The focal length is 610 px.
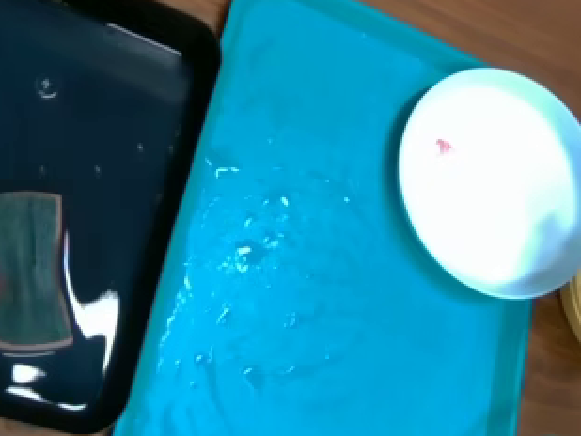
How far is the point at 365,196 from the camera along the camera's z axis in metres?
0.474

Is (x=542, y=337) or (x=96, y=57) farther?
(x=542, y=337)

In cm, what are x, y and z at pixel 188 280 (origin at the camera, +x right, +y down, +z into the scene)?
(-6.8, 4.2, 40.0)

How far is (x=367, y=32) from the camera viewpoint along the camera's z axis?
0.501m

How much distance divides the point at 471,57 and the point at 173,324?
1.086ft

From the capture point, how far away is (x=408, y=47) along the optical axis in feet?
1.680

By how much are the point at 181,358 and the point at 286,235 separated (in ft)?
0.376

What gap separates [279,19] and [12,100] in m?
0.207

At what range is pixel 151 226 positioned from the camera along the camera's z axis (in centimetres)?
39.3

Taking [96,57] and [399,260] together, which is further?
[399,260]

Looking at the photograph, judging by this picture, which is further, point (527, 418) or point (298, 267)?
point (527, 418)

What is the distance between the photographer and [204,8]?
0.445 m

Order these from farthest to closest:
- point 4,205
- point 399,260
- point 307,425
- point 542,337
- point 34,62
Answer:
point 542,337 → point 399,260 → point 307,425 → point 34,62 → point 4,205

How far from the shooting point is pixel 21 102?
37.0 centimetres

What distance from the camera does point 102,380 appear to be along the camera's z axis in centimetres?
36.1

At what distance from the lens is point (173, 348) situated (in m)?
0.387

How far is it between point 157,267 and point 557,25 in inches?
17.83

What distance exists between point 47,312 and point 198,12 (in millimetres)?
240

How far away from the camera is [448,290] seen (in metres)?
0.492

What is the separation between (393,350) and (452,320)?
0.196 ft

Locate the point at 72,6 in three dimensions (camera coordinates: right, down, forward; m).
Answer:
(-0.143, -0.138, 0.392)

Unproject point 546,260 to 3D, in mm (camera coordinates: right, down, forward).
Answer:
(205, 35, 516)

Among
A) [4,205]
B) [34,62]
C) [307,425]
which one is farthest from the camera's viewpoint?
[307,425]
